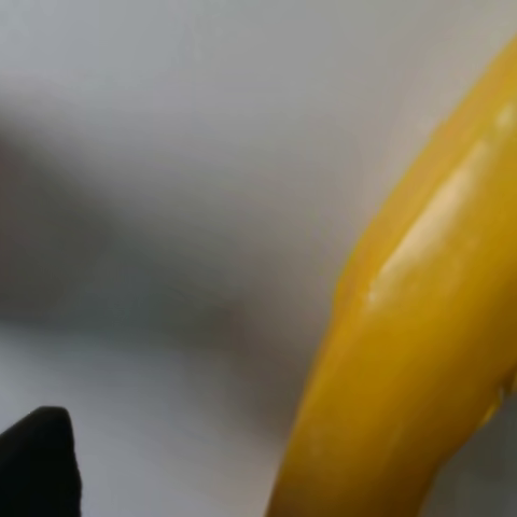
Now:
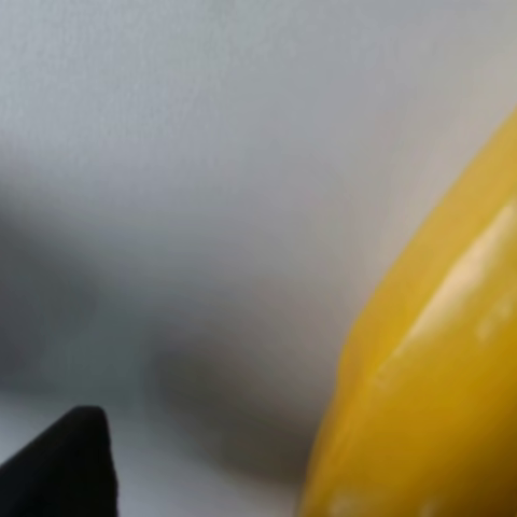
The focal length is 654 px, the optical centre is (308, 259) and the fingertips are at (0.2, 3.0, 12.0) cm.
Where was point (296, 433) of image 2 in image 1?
[296, 363]
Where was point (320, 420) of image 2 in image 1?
[317, 347]
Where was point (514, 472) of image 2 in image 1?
[477, 379]
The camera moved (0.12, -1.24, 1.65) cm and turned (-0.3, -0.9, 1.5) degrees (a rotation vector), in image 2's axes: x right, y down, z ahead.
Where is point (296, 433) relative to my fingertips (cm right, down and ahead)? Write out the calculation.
In image 1: (296, 363)
Lens distortion: small
Without the rotation = (296, 363) rotated by (0.3, 0.9, -1.5) degrees = (309, 360)
Shift in y = 360 - 433 = -73 px
Pixels from centre = 360 - 259 = 101 px
Depth = (focal length × move down - pixels from centre × move ahead) / shift = (654 × (-1.24) - 101 × 1.65) / (-73) = (-810.96 - 166.65) / (-73) = -977.61 / (-73) = 13.4 cm
Right of the camera = (x - centre x) × depth / focal length = (296 - 308) × 13.4 / 654 = -0.2 cm
Down from the camera = (y - centre y) × depth / focal length = (433 - 259) × 13.4 / 654 = 3.6 cm
From the fingertips = (right, down, depth) - fingertips = (-0.2, 3.6, 13.4) - (0.2, 3.0, 12.0) = (-0.4, 0.6, 1.4) cm
If I closed now, would that point be between the fingertips? maybe
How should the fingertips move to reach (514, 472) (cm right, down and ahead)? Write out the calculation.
In image 1: (477, 379)
Lens distortion: small
Without the rotation = (477, 379) rotated by (0.3, 0.9, -1.5) degrees = (491, 371)
Shift in y = 371 - 472 = -101 px
Pixels from centre = 371 - 259 = 112 px
Depth = (focal length × move down - pixels from centre × move ahead) / shift = (654 × (-1.24) - 112 × 1.65) / (-101) = (-810.96 - 184.8) / (-101) = -995.76 / (-101) = 9.9 cm
Right of the camera = (x - centre x) × depth / focal length = (514 - 308) × 9.9 / 654 = 3.1 cm
Down from the camera = (y - centre y) × depth / focal length = (472 - 259) × 9.9 / 654 = 3.2 cm
From the fingertips = (right, down, depth) - fingertips = (3.1, 3.2, 9.9) - (0.2, 3.0, 12.0) = (2.9, 0.2, -2.1) cm
If I closed now, would that point be between the fingertips? maybe
